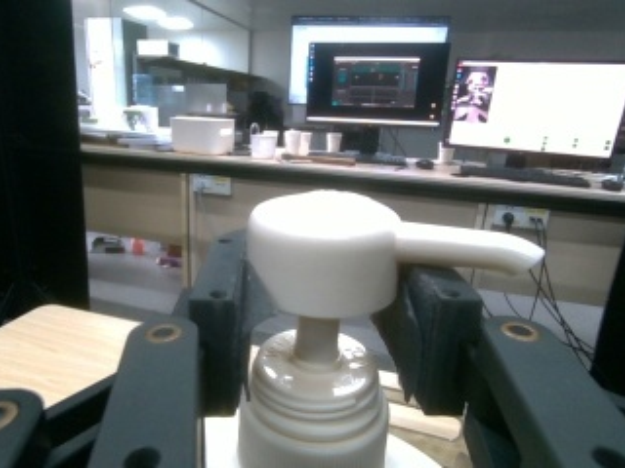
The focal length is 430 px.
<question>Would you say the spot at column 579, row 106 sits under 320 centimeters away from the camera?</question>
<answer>Yes.</answer>
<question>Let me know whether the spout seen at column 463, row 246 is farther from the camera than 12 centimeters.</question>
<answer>No.</answer>
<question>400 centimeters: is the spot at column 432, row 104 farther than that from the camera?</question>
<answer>No.</answer>
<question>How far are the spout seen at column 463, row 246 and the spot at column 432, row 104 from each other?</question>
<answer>197 centimeters.</answer>
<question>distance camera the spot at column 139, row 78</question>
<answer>474 centimeters.</answer>
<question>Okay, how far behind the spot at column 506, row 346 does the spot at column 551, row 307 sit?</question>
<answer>153 centimeters.</answer>
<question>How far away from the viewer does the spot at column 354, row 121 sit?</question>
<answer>197 centimeters.</answer>
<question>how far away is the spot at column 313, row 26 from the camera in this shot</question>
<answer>353 centimeters.</answer>
